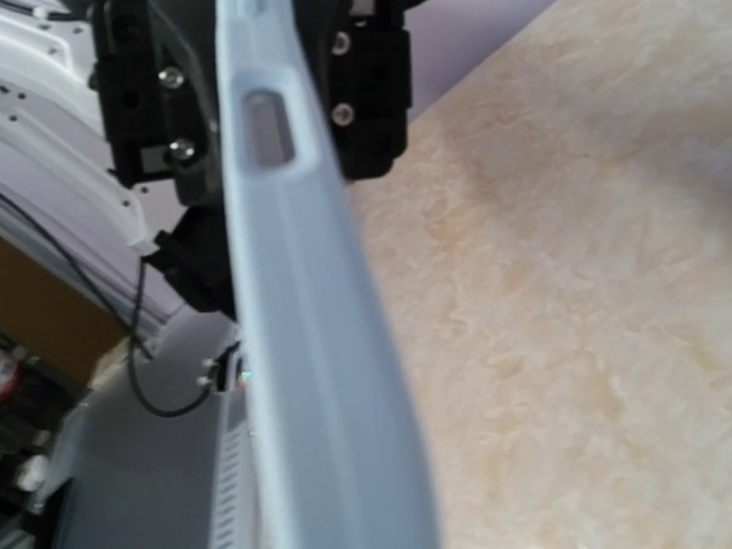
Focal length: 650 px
Operator: Which is at a greater distance from the camera, the spot at pixel <158, 402> or the spot at pixel <239, 406>?
Robot: spot at pixel <158, 402>
Operator: Out of the spot at pixel <518, 329> and the spot at pixel <147, 320>, which one is the farther away?
Robot: spot at pixel <147, 320>
Operator: Which sits further from the lens, the spot at pixel <107, 339> or the spot at pixel <554, 334>?
Robot: spot at pixel <107, 339>
